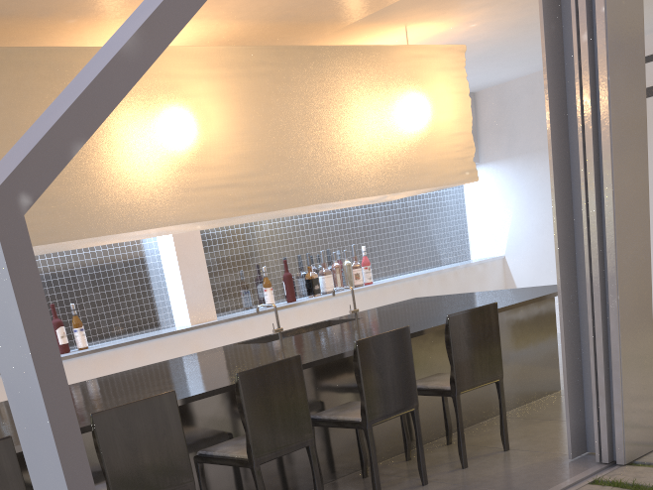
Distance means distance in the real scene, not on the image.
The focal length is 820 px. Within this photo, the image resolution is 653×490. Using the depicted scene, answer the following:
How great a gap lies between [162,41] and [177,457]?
1459mm

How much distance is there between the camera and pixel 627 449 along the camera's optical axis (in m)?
1.99

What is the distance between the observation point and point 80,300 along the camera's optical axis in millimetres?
3255

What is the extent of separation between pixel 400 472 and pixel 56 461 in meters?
2.11

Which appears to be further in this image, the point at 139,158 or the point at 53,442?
the point at 139,158

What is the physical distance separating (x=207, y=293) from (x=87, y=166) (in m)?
1.42

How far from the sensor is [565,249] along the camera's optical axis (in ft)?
6.93

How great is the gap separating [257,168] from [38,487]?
7.32 ft

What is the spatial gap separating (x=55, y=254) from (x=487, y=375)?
1.78 metres

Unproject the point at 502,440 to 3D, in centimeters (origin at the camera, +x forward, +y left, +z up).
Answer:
(229, -50, -53)

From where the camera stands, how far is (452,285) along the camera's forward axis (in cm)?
434

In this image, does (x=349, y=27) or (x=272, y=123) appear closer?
(x=272, y=123)

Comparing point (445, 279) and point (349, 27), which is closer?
point (349, 27)

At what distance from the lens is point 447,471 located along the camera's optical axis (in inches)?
85.5

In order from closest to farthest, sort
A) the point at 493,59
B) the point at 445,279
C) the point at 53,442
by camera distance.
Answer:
the point at 53,442 → the point at 493,59 → the point at 445,279

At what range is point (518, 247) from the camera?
4536 millimetres

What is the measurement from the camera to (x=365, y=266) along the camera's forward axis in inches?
161

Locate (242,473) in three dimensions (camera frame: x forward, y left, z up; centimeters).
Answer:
(206, 22, -57)

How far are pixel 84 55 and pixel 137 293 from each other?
55.8 inches

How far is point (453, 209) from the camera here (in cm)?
470

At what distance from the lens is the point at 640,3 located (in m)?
2.07

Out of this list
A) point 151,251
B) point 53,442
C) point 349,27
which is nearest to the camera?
point 53,442

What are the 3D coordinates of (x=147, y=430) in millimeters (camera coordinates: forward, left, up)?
(1587, 355, -352)
